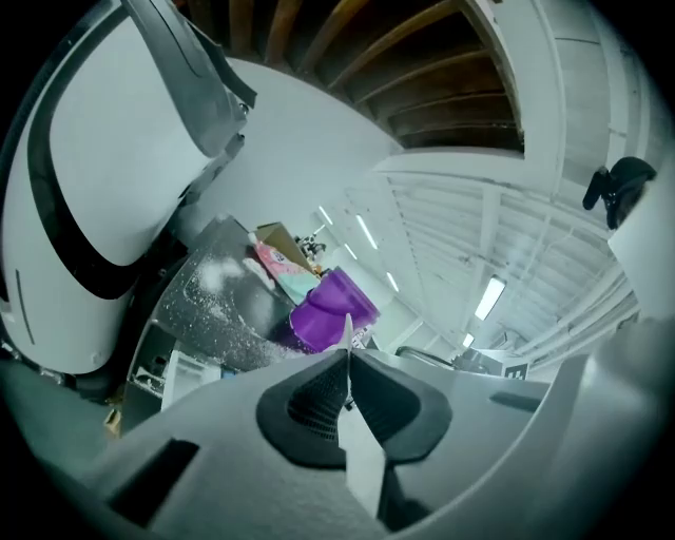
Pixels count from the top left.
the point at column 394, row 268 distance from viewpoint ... 483cm.
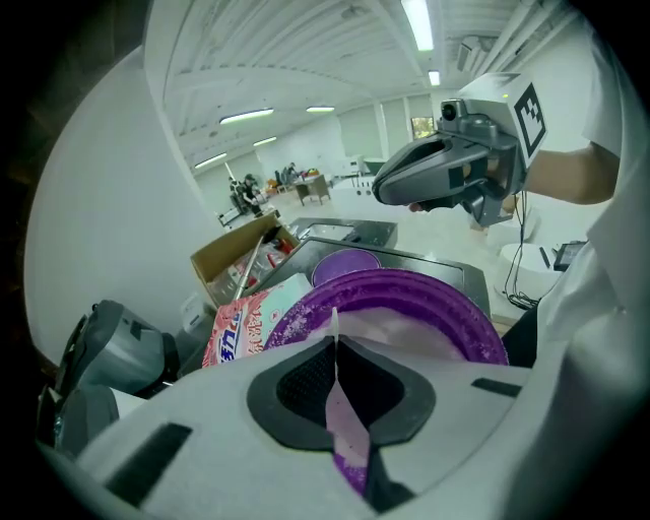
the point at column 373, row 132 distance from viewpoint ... 412cm.
